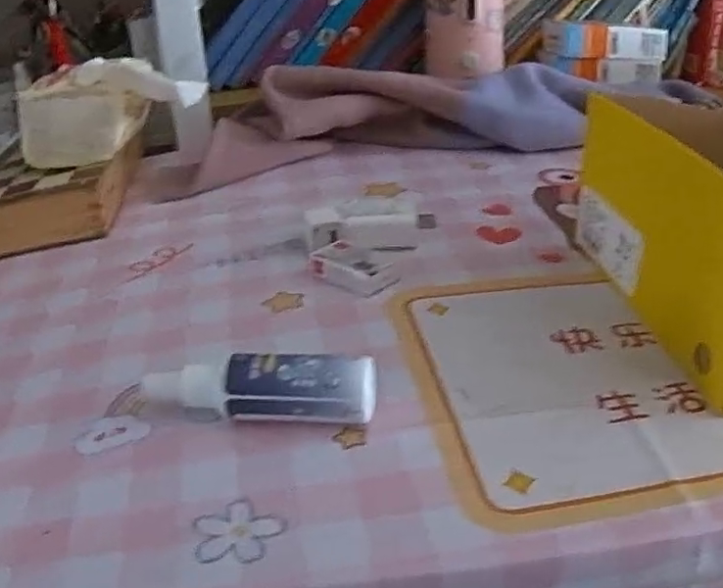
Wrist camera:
How far are the spot at pixel (444, 415) and the spot at pixel (315, 291) from each other (mm)? Reply in plain English.
Best guess: 149 millimeters.

Estimate the distance from the camera to the table seen at (70, 535). [mm] Reply in plain English.
Close to 299 millimeters.

